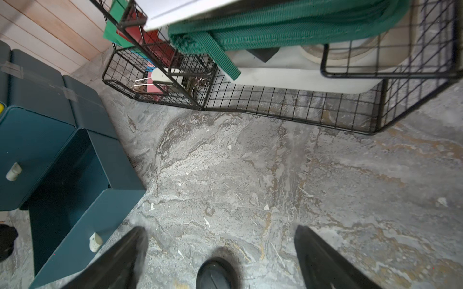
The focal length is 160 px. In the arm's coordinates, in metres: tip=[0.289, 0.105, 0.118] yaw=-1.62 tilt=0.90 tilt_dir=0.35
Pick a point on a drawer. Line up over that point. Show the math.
Drawer: pixel (34, 135)
Going straight down, the gripper lands at: (264, 220)
Offset right in the picture ≈ -0.304 m
Offset up in the picture ≈ 0.103 m
Picture right, in the arm's axes = (cos(yaw), sin(yaw)) = (cos(-1.62), sin(-1.62)) = (-0.049, -0.999)
Picture up, in the arm's axes = (-sin(yaw), cos(yaw)) = (0.999, -0.049)
Move = offset right × picture right + offset up × picture up = -0.304 × (-0.049, -0.999) + 0.103 × (0.999, -0.049) = (0.118, 0.299) m
Goal = tip + move = (0.289, 0.105) + (0.118, 0.299) = (0.407, 0.404) m
Distance to move = √(0.118² + 0.299²) = 0.321 m
Lined up before moving (within 0.02 m)? 0.321 ≥ 0.02, so no
